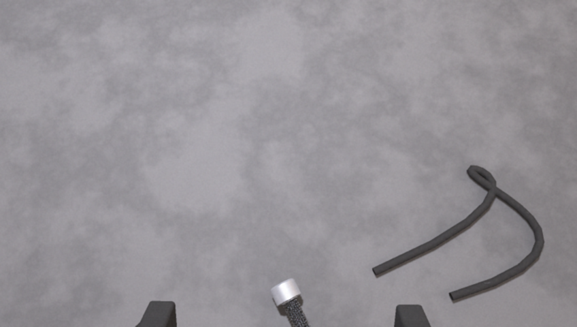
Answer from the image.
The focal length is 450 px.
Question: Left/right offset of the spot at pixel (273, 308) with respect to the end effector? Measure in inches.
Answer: 0.3 left

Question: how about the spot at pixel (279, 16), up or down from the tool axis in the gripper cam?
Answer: up

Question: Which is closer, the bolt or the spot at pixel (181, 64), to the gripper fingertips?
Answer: bolt

